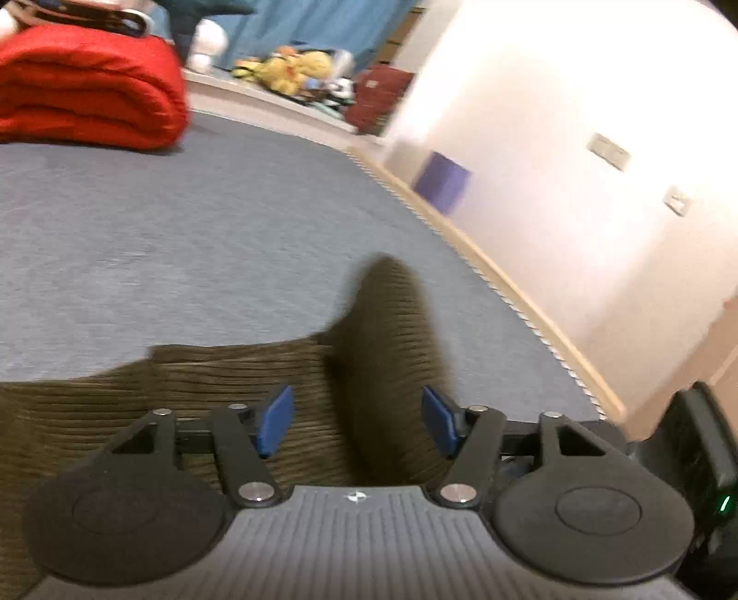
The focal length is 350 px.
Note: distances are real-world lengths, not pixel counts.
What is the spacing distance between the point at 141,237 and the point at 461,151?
5.062ft

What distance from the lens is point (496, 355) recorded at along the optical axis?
2.265ft

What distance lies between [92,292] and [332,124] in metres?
1.42

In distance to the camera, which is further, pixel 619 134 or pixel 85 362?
pixel 619 134

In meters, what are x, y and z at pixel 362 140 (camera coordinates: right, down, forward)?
(0.010, -0.877, 1.573)

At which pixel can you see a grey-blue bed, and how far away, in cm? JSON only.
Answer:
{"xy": [185, 240], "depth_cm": 46.4}

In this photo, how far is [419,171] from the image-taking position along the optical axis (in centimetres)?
162.1

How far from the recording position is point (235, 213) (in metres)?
0.60

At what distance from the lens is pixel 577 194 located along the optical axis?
1134 mm

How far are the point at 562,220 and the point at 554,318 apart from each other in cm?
40.7

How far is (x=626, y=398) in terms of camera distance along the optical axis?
99.1 centimetres

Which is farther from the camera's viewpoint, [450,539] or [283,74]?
[283,74]

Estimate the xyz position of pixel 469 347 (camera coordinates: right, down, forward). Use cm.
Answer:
(21.4, 6.7, 65.0)

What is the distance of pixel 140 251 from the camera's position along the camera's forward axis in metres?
0.40

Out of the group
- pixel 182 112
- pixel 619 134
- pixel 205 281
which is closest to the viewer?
pixel 205 281

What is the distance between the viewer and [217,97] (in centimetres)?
103.5

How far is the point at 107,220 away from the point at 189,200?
0.18 m

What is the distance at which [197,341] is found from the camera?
13.59 inches
